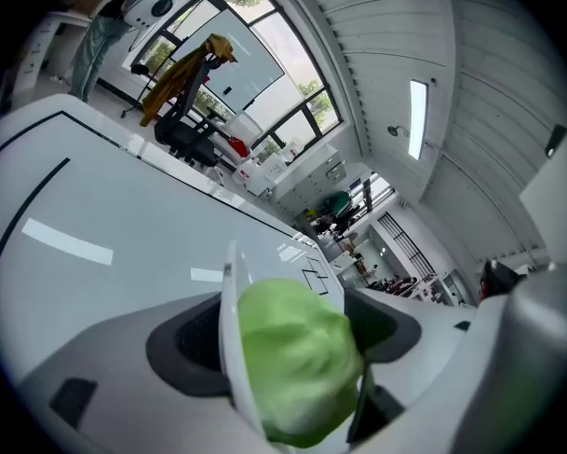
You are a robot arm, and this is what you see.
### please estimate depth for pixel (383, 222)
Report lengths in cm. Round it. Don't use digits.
Five hundred thirty-five centimetres.

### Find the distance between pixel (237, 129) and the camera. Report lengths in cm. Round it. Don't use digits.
One hundred fifty-eight centimetres.

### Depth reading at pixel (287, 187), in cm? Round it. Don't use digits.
Two hundred ninety-four centimetres.

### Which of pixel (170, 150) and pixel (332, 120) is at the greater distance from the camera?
Pixel (332, 120).

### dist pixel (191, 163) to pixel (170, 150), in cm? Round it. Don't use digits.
Fifty-seven centimetres.

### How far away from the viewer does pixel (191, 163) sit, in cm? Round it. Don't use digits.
One hundred forty-nine centimetres.

